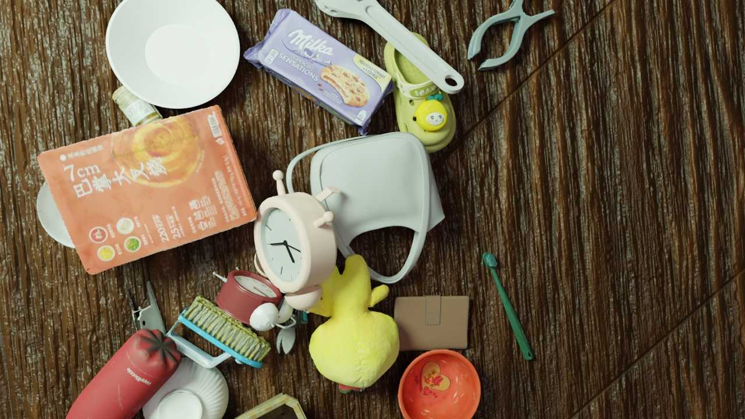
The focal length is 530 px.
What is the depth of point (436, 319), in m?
0.832
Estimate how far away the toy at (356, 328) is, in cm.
77.5
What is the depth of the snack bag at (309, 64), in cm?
78.5
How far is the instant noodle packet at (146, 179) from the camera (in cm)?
69.0
